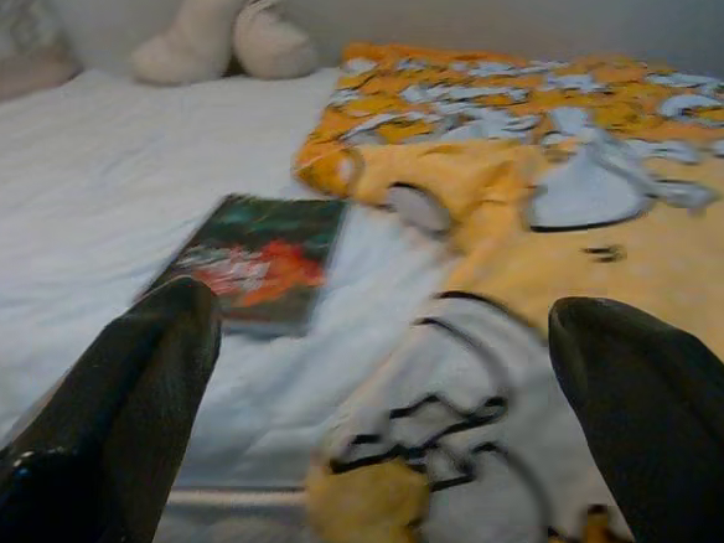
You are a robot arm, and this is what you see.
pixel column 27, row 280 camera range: 44cm.
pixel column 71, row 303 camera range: 41cm.
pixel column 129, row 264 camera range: 46cm.
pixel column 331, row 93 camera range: 104cm.
